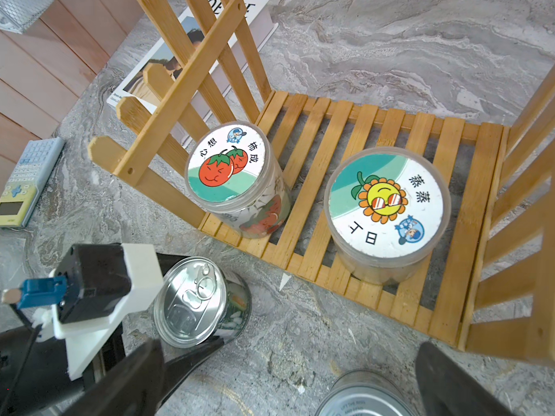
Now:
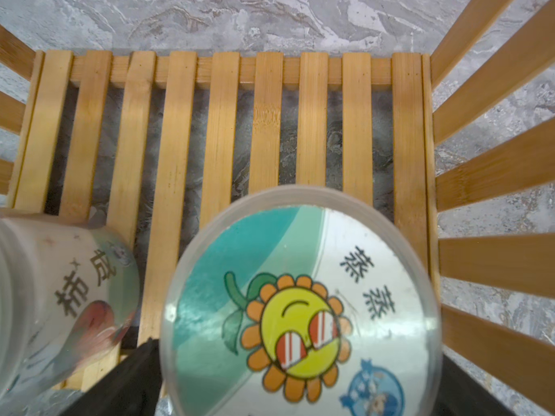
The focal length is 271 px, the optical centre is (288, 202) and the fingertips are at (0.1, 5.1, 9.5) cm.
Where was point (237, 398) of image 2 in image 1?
[351, 214]
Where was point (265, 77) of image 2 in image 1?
[390, 121]
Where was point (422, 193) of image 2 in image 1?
[482, 207]
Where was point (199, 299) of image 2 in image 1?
[345, 178]
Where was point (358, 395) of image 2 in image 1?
[403, 226]
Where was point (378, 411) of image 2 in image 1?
[410, 235]
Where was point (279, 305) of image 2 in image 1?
[377, 187]
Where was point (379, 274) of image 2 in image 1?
[426, 187]
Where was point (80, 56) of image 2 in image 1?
[291, 95]
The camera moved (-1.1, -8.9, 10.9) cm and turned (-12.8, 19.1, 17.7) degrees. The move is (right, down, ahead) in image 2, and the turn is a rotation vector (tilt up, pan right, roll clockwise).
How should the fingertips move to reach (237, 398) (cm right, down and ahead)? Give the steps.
In image 1: (351, 214)
Lens distortion: small
With the camera's turn undone = (351, 214) rotated by (12.8, -19.1, -17.7) degrees = (252, 148)
Parallax in y = 148 - 398 = -250 px
Pixels from centre = 148 - 202 = -54 px
Depth = (focal length · move down - pixels from centre · move ahead) / parallax = (271 · (-8.9) - (-54) · 10.9) / (-250) = (-2411.9 - (-588.6)) / (-250) = -1823.3 / (-250) = 7.3 cm
Right of the camera ≈ -1.4 cm
Down from the camera ≈ 4.9 cm
From the fingertips = (right, down, depth) - fingertips = (-1.4, 4.9, 7.3) - (0.1, 5.1, 9.5) = (-1.5, -0.2, -2.2) cm
Between the fingers? maybe
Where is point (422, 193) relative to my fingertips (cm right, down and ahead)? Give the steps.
In image 1: (482, 207)
Lens distortion: small
With the camera's turn undone = (482, 207) rotated by (12.8, -19.1, -17.7) degrees = (359, 110)
Parallax in y = 110 - 193 = -83 px
Pixels from centre = 110 - 202 = -92 px
Depth = (focal length · move down - pixels from centre · move ahead) / parallax = (271 · (-8.9) - (-92) · 10.9) / (-83) = (-2411.9 - (-1002.8)) / (-83) = -1409.1 / (-83) = 17.0 cm
Right of the camera = (x - centre x) · depth / focal length = (422 - 288) · 17.0 / 271 = 8.4 cm
Down from the camera = (y - centre y) · depth / focal length = (193 - 202) · 17.0 / 271 = -0.6 cm
From the fingertips = (right, down, depth) - fingertips = (8.4, -0.6, 17.0) - (0.1, 5.1, 9.5) = (8.3, -5.7, 7.5) cm
Between the fingers? no
